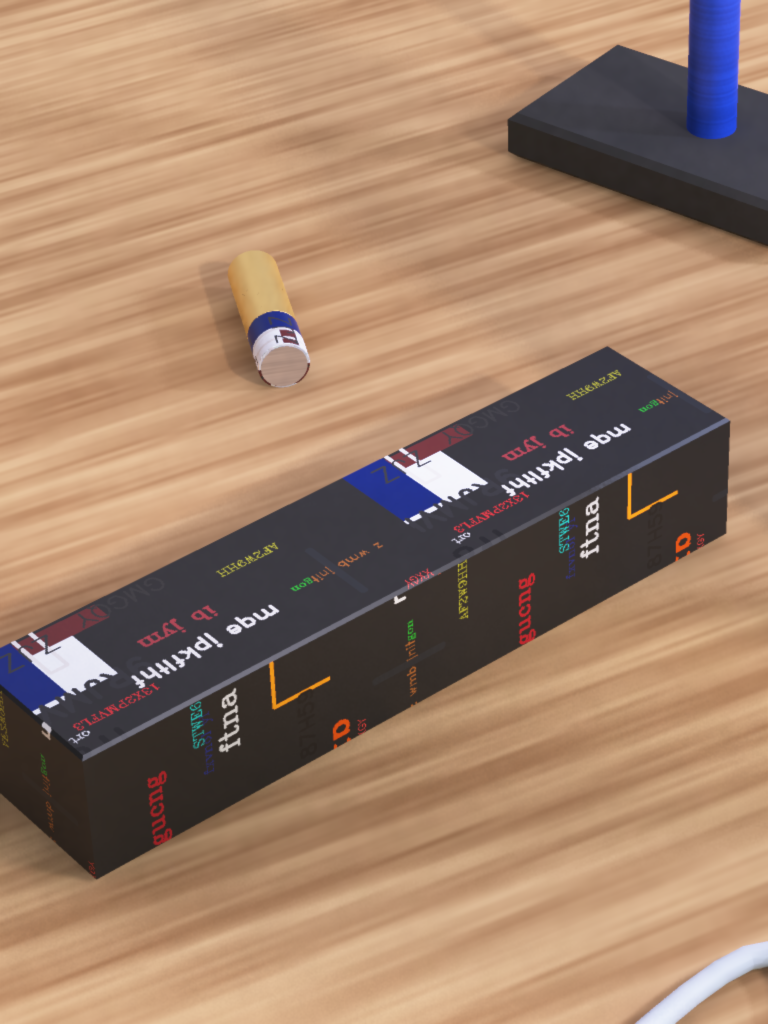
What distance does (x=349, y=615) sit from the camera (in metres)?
0.730

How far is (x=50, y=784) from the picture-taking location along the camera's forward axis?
713 mm

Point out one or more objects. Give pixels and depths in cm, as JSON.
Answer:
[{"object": "box", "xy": [352, 605], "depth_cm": 73.3}]

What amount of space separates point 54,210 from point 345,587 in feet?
0.833

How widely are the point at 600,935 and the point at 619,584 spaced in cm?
12.1

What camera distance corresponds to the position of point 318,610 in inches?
28.82

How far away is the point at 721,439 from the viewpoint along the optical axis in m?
0.790

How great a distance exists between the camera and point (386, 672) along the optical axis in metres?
0.747

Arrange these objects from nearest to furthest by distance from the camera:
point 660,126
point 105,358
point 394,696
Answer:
point 394,696 < point 105,358 < point 660,126

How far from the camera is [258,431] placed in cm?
85.5

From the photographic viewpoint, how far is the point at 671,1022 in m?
0.669

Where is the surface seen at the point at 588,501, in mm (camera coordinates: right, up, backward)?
(49, 3, -767)

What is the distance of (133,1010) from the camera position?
26.84 inches

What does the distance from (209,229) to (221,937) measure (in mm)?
298

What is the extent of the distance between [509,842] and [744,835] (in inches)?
2.08

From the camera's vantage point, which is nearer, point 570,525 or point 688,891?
point 688,891

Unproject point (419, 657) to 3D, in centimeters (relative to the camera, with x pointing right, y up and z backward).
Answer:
(0.8, -3.4, -75.2)

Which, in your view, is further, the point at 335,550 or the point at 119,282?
the point at 119,282
